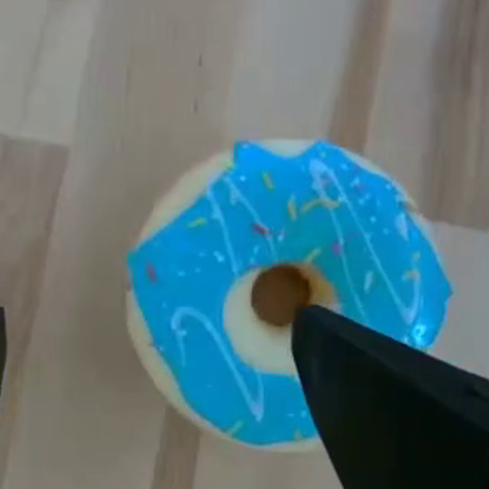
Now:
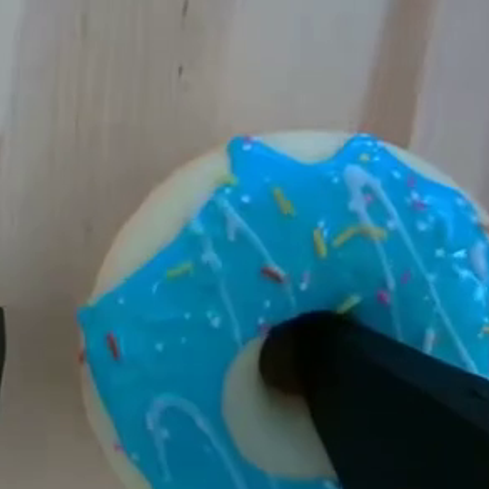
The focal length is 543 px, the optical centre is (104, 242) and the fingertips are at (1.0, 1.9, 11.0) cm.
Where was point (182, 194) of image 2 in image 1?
[200, 175]
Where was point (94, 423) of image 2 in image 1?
[133, 331]
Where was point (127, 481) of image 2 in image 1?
[152, 369]
